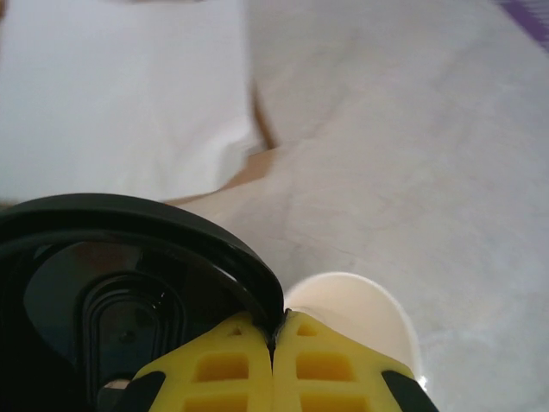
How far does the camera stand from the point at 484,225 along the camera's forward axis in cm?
36.7

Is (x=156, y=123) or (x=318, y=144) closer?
(x=156, y=123)

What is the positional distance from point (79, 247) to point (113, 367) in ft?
0.146

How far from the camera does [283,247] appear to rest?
1.037 ft

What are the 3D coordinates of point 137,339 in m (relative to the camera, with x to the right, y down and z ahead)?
(-0.042, 0.041, 0.102)

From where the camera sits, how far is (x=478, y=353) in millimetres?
316

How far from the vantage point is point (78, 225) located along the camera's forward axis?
0.068 m

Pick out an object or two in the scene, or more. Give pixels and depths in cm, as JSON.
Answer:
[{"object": "black lid", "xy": [111, 283], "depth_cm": 9.4}]

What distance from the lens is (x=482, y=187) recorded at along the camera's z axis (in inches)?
15.12

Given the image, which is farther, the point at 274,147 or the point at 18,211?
the point at 274,147

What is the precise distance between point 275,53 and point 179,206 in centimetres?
21.7

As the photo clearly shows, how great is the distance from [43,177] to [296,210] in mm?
212

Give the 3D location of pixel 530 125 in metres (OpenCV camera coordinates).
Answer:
(0.328, -0.103, 0.434)

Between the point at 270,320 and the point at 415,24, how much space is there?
507mm

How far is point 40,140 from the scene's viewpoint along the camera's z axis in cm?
25.2

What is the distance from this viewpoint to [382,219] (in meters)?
0.346

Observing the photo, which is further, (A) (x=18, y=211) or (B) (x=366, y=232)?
(B) (x=366, y=232)

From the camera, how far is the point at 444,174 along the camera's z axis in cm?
38.1
